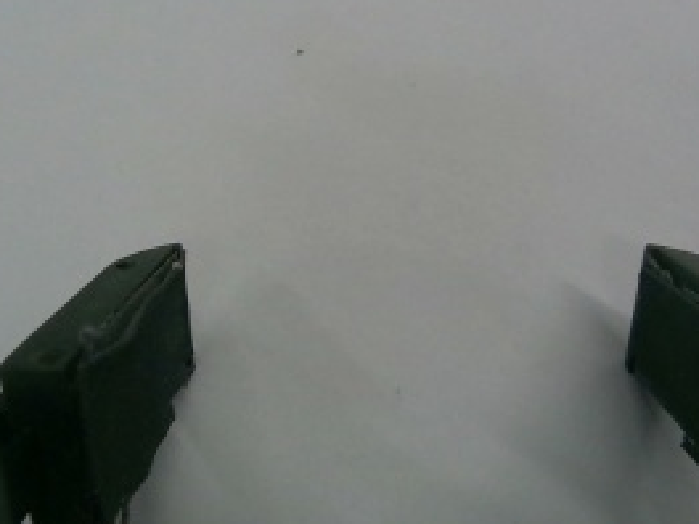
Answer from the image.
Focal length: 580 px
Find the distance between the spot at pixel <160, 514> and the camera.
about 3.7 inches
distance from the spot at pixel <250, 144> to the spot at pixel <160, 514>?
about 2.9 inches
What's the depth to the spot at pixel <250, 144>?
about 5.0 inches
